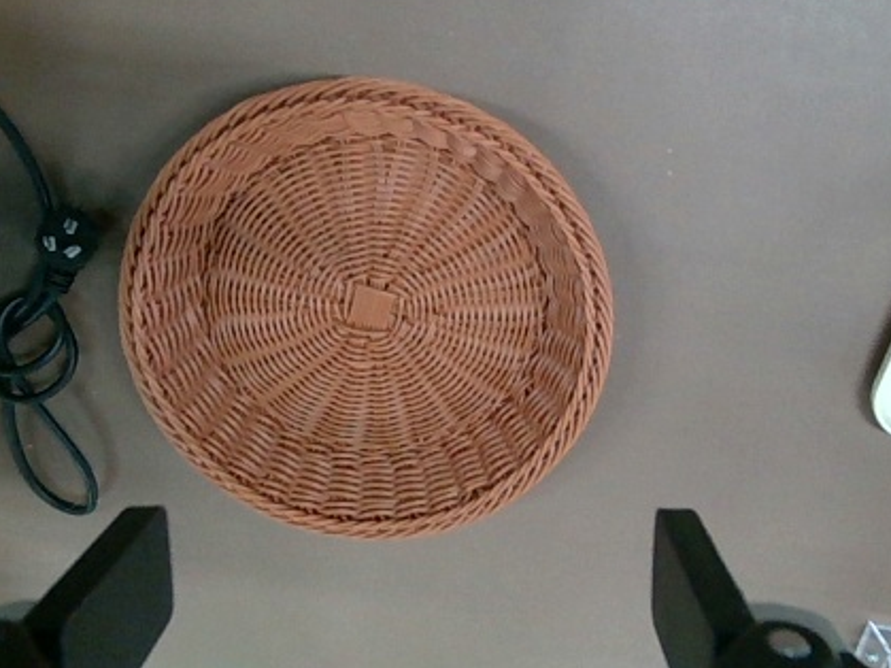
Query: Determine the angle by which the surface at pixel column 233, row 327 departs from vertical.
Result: 89°
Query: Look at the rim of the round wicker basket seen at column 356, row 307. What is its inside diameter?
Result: 274 mm
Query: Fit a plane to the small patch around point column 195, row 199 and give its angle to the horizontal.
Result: 60°
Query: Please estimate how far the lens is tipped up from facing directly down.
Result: 23°
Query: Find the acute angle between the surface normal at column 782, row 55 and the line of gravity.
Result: 0°
